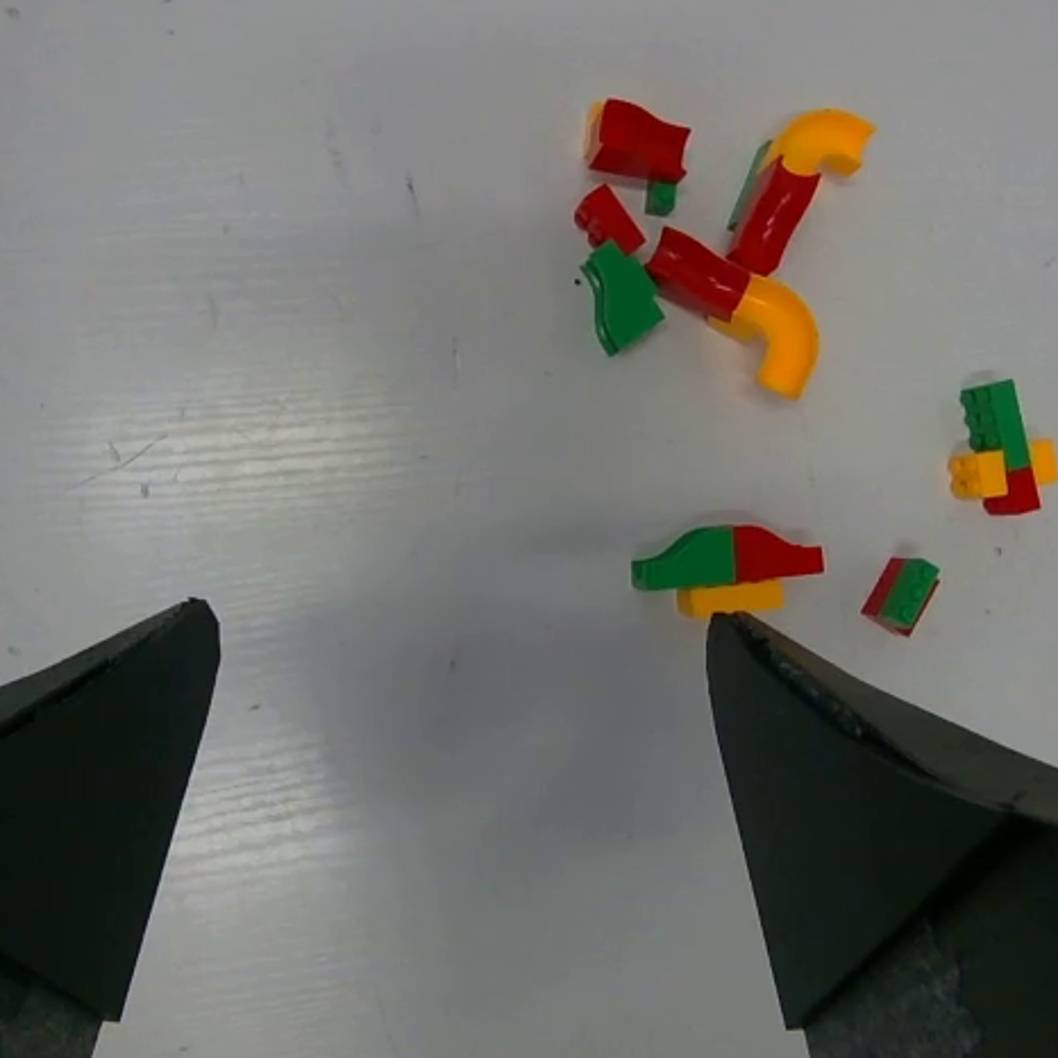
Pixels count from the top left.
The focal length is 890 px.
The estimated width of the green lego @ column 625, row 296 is 0.020 m.
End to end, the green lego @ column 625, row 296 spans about 0.034 m.
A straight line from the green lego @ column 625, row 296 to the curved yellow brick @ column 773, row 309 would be 0.049 m long.
